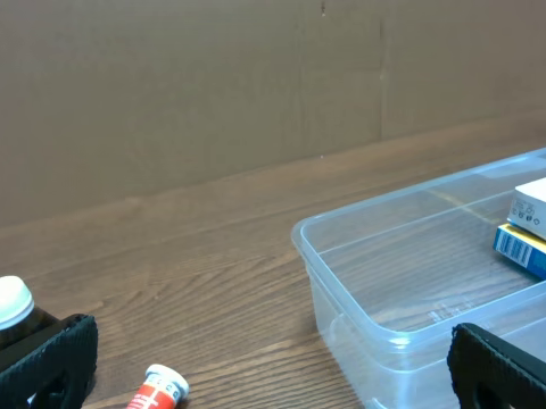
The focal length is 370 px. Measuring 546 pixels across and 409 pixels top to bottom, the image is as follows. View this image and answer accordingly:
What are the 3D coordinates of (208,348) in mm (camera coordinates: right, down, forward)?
(-54, 122, 311)

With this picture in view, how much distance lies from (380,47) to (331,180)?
0.236 m

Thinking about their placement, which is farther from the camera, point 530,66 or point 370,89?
point 530,66

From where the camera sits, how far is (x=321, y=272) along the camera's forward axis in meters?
0.231

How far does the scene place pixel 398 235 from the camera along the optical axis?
12.59 inches

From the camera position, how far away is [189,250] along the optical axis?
1.457 feet

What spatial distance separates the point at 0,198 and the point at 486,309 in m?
0.623

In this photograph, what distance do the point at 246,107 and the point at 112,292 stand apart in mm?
335

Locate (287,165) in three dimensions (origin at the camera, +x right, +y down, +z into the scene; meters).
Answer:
(0.024, -0.067, 0.629)

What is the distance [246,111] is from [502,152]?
40.2 cm

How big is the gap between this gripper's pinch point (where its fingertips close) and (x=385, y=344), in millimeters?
110

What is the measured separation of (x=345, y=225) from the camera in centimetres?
29.2

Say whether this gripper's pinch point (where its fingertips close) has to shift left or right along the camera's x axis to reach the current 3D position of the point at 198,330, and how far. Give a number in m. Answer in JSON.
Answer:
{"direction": "left", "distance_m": 0.066}

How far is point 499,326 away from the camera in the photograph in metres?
0.202

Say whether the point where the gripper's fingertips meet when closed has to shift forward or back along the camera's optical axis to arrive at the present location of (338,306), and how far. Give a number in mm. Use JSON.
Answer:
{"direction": "forward", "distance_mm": 113}

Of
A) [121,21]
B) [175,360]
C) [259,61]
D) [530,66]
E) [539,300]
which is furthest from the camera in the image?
[530,66]

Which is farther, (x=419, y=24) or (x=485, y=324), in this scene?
(x=419, y=24)

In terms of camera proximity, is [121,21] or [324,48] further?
[324,48]

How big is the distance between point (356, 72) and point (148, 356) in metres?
0.511

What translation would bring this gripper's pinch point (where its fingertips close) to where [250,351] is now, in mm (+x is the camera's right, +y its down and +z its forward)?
(-17, 87, 208)

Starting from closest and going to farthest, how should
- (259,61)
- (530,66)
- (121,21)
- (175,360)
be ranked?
(175,360), (121,21), (259,61), (530,66)

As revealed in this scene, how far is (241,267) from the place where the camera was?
0.402 metres

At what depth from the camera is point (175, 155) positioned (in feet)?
1.907

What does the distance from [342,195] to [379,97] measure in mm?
226

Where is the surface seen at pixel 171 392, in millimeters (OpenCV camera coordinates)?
(-70, 129, 252)

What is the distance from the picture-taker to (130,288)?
0.395 meters

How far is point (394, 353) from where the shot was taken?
0.597ft
